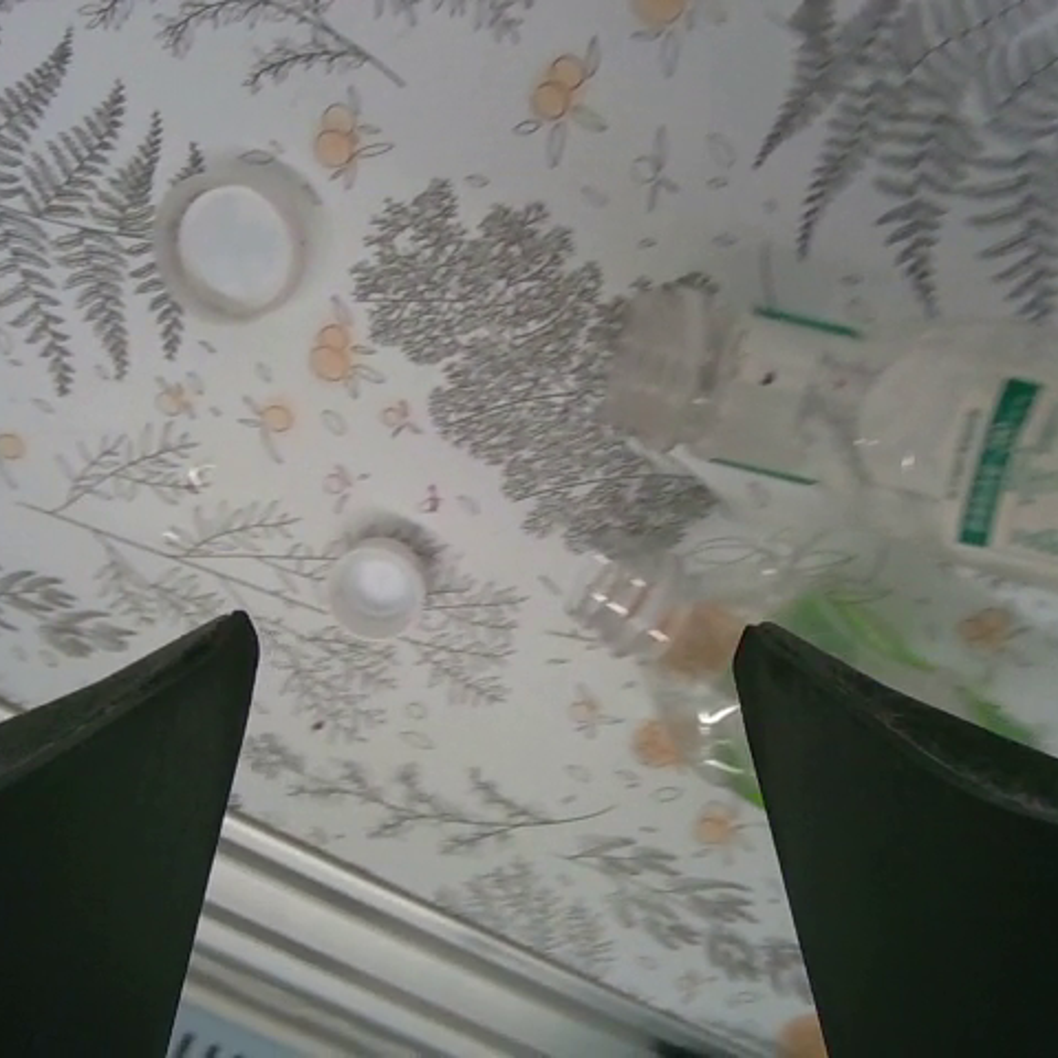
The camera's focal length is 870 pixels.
The green-tinted bottle at (697, 629) would fall on which page of a book spread, left or right, if the image is printed as-is?
right

If the two objects switched spots, which would shift left in the camera's view, the green-tinted bottle at (697, 629) or the small white cap at (382, 587)?
the green-tinted bottle

